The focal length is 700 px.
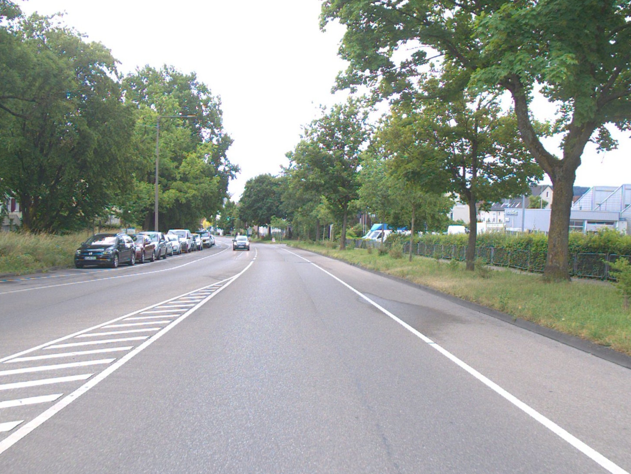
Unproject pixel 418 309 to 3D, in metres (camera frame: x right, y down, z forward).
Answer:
(2.23, 1.48, 15.18)

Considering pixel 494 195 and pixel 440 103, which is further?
pixel 494 195

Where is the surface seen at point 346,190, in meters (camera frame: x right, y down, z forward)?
(2.43, -3.44, 54.91)

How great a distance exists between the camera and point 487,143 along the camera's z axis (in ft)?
80.3

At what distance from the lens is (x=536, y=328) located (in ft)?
38.6

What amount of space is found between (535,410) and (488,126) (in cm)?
1995

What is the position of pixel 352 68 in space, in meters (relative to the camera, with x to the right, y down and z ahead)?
(0.91, -3.89, 17.08)

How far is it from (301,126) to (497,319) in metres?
46.7

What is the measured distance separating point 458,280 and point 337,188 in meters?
36.2

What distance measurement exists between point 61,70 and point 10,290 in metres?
12.7

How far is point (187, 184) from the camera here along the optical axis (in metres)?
76.0

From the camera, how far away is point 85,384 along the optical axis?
24.0ft

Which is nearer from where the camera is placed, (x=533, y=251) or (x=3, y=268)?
(x=3, y=268)

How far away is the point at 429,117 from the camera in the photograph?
23798 mm

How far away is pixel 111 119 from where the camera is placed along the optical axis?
1646 inches

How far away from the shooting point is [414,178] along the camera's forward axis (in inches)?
944

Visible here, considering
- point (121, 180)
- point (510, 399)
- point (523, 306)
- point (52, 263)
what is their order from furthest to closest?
point (121, 180) > point (52, 263) > point (523, 306) > point (510, 399)

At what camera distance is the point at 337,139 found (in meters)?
56.6

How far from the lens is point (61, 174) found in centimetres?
4198

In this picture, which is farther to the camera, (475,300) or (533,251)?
(533,251)

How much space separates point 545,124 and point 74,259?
819 inches

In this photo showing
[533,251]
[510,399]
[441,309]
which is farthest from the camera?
[533,251]

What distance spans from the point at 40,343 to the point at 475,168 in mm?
17674
